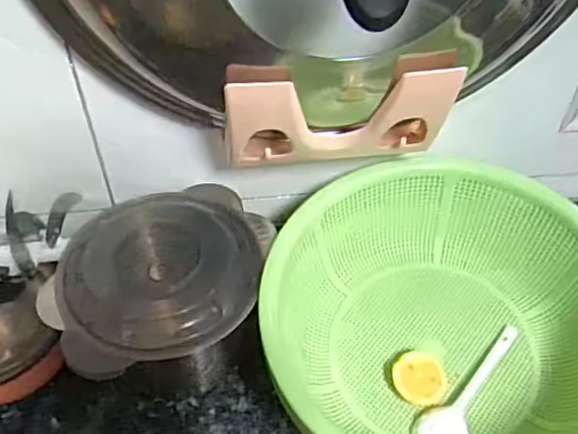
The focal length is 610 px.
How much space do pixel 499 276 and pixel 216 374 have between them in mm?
319

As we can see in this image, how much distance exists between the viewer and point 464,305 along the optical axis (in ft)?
2.16

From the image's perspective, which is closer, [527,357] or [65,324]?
[65,324]

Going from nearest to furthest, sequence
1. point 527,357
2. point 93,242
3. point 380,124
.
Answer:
1. point 380,124
2. point 93,242
3. point 527,357

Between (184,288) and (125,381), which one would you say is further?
(125,381)

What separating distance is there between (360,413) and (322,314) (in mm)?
106

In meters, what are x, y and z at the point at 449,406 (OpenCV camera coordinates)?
(0.152, 0.179, 0.581)

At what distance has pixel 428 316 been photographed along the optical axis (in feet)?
2.16

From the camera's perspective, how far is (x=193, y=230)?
1.903 feet

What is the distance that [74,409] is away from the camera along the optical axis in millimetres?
619

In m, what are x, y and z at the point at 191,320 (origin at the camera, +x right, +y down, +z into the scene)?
(-0.084, 0.090, 0.531)

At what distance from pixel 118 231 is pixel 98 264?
36 mm

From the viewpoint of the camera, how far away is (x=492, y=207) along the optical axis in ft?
2.17

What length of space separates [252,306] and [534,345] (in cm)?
29.5

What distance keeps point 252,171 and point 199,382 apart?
22.5 cm

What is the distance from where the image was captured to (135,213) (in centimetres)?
57.9

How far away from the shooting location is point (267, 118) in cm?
47.3

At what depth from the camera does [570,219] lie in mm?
602

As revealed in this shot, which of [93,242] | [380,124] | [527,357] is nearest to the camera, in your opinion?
[380,124]

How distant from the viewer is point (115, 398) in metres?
0.62

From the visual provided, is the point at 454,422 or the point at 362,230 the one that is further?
the point at 362,230

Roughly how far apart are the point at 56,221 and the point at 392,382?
0.36 m

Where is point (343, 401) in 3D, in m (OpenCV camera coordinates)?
(0.052, 0.176, 0.587)
